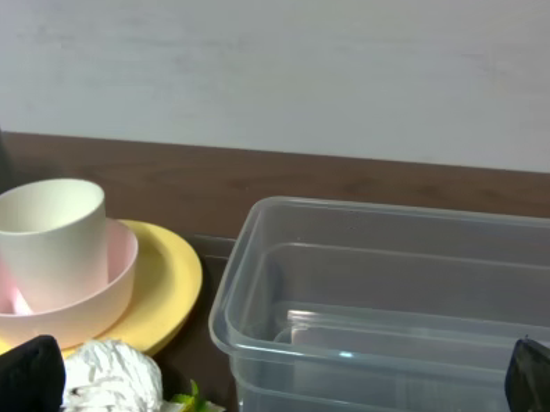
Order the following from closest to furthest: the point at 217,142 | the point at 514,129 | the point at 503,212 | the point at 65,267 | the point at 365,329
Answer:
1. the point at 65,267
2. the point at 365,329
3. the point at 503,212
4. the point at 514,129
5. the point at 217,142

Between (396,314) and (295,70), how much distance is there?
34.7cm

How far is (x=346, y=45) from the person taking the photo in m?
0.542

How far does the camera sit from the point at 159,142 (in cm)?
64.2

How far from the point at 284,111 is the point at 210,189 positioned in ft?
0.505

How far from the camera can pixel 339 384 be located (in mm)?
191

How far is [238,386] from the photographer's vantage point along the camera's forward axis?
20.0 cm

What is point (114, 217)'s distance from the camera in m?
0.465

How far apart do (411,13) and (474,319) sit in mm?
358

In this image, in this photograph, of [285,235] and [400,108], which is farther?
[400,108]

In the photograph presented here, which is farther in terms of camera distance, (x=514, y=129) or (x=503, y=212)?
(x=514, y=129)

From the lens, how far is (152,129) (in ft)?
2.086

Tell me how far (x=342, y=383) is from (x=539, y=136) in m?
0.499

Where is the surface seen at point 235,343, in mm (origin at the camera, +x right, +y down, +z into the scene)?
(-17, 58, 188)

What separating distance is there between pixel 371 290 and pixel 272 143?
0.331m

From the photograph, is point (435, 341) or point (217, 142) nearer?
point (435, 341)

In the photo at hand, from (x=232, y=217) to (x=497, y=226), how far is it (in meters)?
0.262

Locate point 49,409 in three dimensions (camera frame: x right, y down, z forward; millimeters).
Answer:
(-47, 43, 94)

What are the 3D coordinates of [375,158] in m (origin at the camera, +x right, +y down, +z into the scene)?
(0.135, -0.063, 0.601)

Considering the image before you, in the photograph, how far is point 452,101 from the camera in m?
0.552

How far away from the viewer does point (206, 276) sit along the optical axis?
38.0 cm

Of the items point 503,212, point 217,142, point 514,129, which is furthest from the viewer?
point 217,142

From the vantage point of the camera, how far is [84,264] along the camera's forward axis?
304 millimetres
